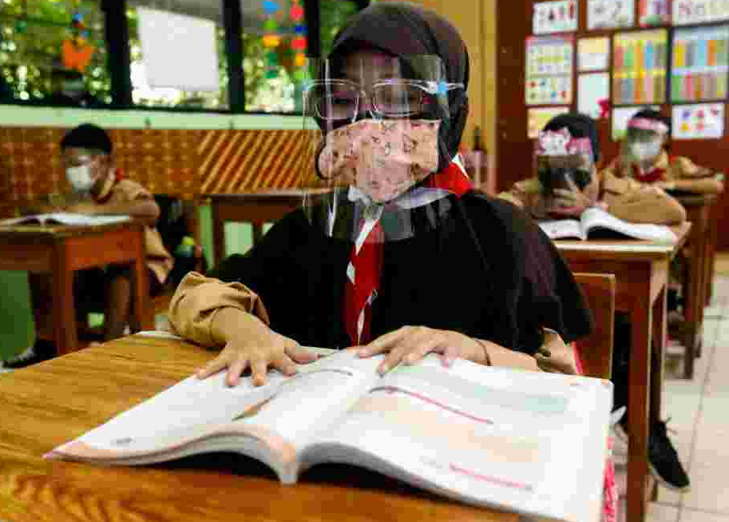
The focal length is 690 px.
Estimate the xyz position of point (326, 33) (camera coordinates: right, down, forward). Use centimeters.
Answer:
(-31, -183, 554)

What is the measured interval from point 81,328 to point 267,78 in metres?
2.62

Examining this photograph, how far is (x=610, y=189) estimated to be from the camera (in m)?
2.75

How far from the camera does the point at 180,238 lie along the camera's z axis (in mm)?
3071

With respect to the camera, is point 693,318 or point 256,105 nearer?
point 693,318

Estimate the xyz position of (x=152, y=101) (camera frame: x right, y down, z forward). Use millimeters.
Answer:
(-1174, -883, 3785)

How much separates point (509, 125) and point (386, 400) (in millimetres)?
5669

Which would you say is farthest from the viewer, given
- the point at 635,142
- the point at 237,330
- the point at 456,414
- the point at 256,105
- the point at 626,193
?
the point at 256,105

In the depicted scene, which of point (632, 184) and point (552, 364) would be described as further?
point (632, 184)

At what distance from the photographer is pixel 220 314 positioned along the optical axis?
0.92 meters

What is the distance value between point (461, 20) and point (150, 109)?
10.8 feet

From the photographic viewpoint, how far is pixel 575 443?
54 cm

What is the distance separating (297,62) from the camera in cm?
502

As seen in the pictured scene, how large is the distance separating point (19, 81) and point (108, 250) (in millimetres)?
1165

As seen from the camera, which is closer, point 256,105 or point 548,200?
point 548,200

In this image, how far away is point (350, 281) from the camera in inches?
39.8

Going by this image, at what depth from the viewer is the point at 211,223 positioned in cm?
371

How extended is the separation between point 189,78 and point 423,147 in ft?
11.3

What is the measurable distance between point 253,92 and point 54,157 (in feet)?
5.93

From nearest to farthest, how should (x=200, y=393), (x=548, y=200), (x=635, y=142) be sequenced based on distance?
(x=200, y=393) < (x=548, y=200) < (x=635, y=142)

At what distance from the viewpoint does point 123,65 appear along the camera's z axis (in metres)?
3.56

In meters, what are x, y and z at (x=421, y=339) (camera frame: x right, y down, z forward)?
(0.06, 0.08, 0.75)

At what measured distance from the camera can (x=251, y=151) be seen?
4.42 m
